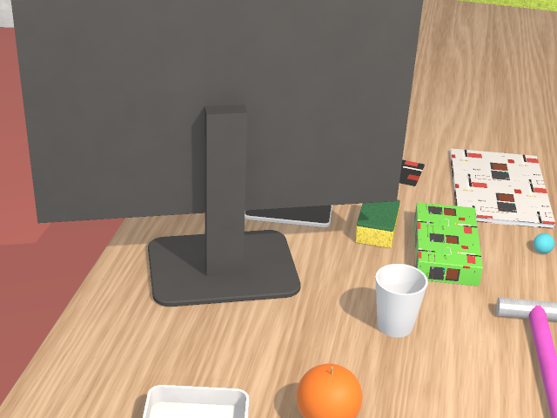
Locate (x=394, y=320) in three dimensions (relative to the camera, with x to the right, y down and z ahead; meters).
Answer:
(0.161, 0.155, 1.257)

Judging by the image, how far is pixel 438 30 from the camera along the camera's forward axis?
2.285 m

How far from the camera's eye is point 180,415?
1.129m

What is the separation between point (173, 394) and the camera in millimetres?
1141

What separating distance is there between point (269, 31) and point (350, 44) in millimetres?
114

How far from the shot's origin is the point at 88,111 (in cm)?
121.3

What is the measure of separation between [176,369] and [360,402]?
10.09 inches

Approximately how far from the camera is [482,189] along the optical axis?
1612mm

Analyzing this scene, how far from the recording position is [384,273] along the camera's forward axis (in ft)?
4.191

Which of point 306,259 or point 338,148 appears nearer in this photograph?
point 338,148

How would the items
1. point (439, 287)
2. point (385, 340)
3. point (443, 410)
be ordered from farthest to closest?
1. point (439, 287)
2. point (385, 340)
3. point (443, 410)

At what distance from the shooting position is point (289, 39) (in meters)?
1.208

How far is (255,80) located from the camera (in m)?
1.232

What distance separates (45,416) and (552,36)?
5.464 ft

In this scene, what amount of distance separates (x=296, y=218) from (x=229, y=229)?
0.702ft

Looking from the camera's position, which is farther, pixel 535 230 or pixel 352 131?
pixel 535 230

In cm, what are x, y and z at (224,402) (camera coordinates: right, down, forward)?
(-6.7, 24.4, 114.5)
